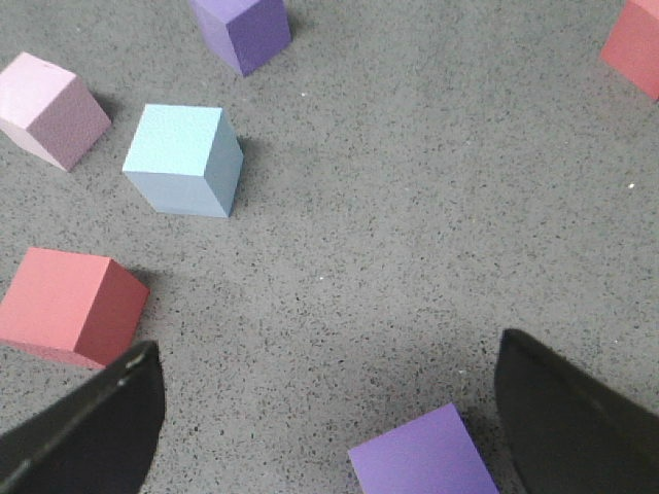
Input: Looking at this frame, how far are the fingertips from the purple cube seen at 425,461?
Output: 167 mm
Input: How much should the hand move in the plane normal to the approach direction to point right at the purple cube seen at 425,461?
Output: right 46 mm / down 124 mm
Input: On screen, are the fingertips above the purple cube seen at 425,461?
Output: yes
